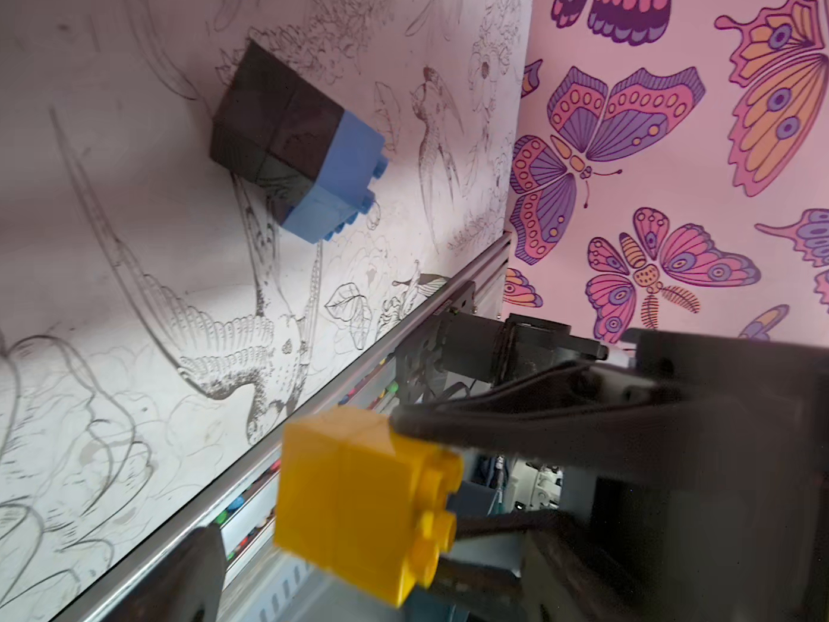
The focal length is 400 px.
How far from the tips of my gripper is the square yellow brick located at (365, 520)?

0.3in

